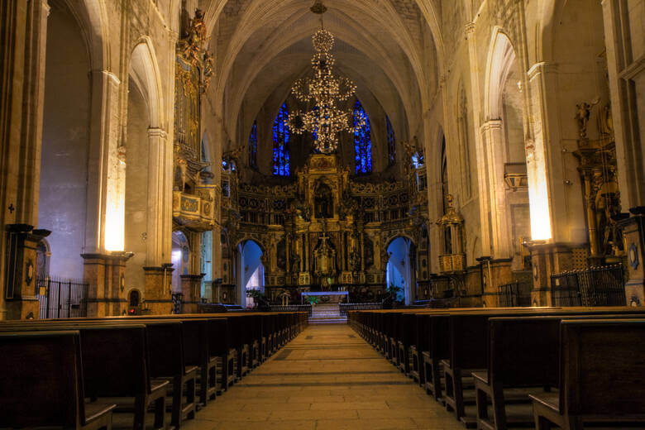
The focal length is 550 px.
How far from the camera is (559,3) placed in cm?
1294

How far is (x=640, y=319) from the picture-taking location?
91.6 inches

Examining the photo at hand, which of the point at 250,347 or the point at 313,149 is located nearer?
the point at 250,347

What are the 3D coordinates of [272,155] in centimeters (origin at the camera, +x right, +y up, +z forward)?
(-351, 415, 3859)

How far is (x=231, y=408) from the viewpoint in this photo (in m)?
4.77

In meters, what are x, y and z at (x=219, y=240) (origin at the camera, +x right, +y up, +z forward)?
(-4.97, -1.22, 26.53)

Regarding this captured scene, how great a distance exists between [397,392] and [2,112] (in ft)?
25.5

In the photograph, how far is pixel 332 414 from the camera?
14.2 feet

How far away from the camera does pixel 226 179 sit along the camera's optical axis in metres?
28.9

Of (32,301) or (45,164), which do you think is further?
(45,164)

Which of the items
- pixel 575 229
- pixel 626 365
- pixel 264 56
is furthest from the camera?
pixel 264 56

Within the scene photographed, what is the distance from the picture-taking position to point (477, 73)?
62.1ft

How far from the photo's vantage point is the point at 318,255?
33.9m

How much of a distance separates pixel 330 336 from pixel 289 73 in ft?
83.6

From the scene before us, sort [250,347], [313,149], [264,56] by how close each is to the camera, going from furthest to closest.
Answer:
[313,149], [264,56], [250,347]

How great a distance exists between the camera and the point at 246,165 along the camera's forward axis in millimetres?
36000

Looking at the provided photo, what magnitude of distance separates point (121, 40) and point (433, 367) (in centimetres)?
1316

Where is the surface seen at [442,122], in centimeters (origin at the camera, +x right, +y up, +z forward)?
(535, 410, 2445)

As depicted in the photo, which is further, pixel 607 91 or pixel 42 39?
pixel 607 91

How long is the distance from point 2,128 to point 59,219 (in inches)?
193

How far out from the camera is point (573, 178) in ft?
42.6

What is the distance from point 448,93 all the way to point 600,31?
9.64m

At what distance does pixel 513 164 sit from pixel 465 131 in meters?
4.29
